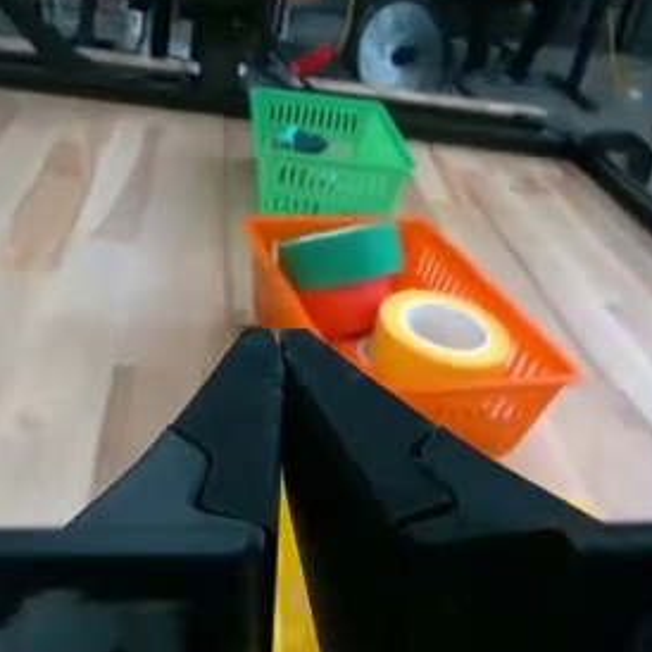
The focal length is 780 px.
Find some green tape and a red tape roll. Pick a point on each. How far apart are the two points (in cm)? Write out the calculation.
Green tape: at (348, 255), depth ≈ 38.3 cm
Red tape roll: at (343, 305), depth ≈ 38.3 cm
Difference in the image plane ≈ 2.5 cm
Depth difference = 38.3 - 38.3 = 0.0 cm
Straight-line distance = √(difference in the image plane² + depth difference²) = √(2.5² + 0.0²) = 2.5 cm
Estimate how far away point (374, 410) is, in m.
0.080
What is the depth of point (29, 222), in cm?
50.4
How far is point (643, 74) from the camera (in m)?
4.051
